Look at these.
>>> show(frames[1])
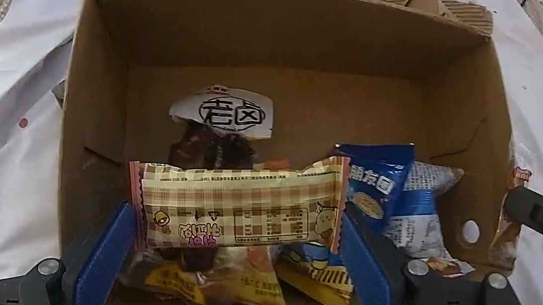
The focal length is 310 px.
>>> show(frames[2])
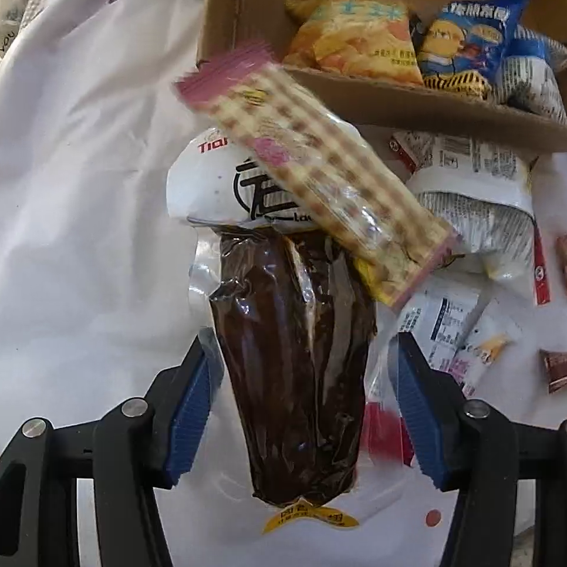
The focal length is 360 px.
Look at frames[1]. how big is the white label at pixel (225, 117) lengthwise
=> roughly 2.6 in
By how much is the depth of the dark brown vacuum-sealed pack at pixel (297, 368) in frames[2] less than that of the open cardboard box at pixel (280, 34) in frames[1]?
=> 4.0 in
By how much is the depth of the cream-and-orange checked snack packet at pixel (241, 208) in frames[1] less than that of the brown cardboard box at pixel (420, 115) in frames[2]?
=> 2.5 in
